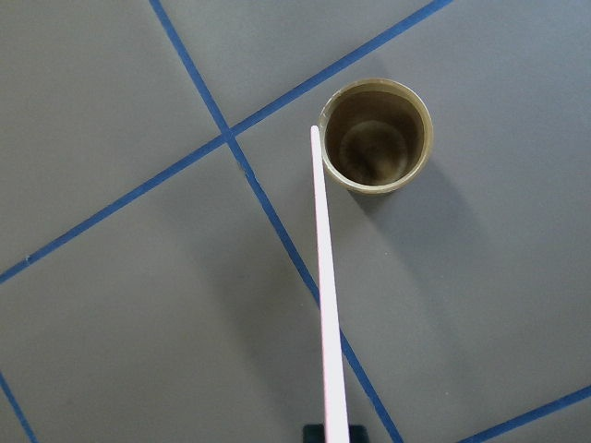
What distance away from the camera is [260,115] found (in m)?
0.45

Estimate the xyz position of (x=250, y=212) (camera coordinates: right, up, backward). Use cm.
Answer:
(-4.9, 0.8, -45.5)

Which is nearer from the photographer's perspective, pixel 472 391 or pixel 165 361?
pixel 472 391

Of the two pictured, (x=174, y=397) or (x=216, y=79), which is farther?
(x=174, y=397)

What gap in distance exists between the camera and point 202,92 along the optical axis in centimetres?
45.4

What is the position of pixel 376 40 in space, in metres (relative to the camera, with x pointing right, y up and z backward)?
(0.079, 0.178, -0.422)

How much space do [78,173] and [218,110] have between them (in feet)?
0.59

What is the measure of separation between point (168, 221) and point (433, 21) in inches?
13.39

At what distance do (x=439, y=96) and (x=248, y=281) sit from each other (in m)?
0.27

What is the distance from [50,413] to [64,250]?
0.20 meters

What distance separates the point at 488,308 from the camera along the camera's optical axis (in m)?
0.42

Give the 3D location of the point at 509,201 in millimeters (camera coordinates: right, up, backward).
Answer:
(205, 18, -411)

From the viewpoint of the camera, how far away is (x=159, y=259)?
1.560ft

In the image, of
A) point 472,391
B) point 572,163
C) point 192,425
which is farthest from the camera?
point 192,425

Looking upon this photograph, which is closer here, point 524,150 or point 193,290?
point 524,150

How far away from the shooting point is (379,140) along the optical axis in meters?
0.42

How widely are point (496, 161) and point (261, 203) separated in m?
0.24

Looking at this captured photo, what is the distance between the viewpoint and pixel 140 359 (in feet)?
1.60

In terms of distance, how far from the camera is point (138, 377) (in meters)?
0.49

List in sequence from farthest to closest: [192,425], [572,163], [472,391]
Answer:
[192,425] > [472,391] > [572,163]

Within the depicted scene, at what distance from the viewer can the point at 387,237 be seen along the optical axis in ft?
1.42

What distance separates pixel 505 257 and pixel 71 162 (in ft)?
1.56

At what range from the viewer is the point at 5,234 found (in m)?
0.51
